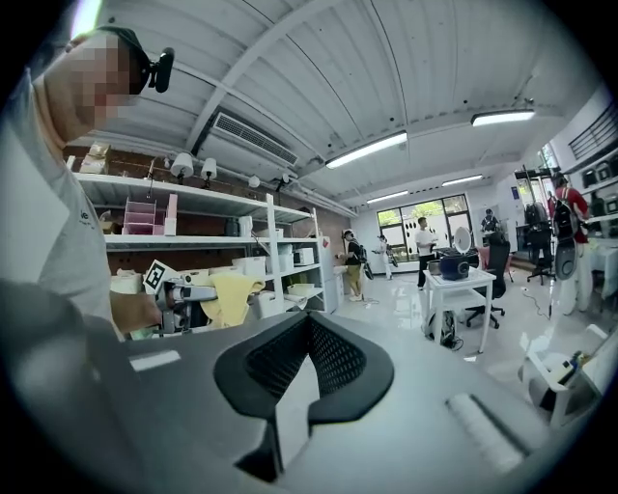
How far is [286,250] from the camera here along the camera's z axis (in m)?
2.002

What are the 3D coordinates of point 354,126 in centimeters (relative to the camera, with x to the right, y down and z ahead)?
(65.5, -165.0, 176.0)

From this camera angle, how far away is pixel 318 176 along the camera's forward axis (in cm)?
317.0

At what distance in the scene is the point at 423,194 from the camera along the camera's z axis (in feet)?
14.295

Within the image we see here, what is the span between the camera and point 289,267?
6.301ft

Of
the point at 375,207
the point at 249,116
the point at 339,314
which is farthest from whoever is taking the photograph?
the point at 375,207

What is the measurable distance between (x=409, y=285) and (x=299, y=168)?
4127mm

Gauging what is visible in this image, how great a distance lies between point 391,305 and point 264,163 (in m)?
3.396

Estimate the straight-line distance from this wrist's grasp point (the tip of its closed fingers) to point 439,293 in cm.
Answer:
155.3

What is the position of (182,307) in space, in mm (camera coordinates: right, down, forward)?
(-265, 140, 234)

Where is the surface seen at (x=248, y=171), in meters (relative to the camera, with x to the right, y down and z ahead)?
(-0.956, -1.090, 2.079)

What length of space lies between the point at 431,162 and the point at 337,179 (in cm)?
232.4

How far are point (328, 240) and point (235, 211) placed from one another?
1.814 m

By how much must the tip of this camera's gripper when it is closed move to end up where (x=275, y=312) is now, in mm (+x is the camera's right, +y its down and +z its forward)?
(-362, 727, 1372)

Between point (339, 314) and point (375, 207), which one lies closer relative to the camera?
point (339, 314)

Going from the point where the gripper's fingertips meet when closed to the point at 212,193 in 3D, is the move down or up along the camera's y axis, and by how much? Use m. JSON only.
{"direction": "up", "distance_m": 0.490}

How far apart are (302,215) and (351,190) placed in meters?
2.557

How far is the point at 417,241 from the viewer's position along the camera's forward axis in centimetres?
302.7

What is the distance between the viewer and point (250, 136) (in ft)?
4.797

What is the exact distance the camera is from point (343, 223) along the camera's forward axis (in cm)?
556.5

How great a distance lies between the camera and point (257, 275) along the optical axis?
148.1 centimetres

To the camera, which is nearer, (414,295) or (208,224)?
(208,224)

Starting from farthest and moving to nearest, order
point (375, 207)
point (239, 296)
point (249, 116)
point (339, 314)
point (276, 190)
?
1. point (375, 207)
2. point (339, 314)
3. point (276, 190)
4. point (249, 116)
5. point (239, 296)

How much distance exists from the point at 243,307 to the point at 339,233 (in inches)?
194.72

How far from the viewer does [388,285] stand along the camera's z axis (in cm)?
398.3

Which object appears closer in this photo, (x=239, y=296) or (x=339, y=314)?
(x=239, y=296)

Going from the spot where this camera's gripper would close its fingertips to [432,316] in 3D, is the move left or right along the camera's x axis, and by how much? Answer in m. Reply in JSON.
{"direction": "right", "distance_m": 1.424}
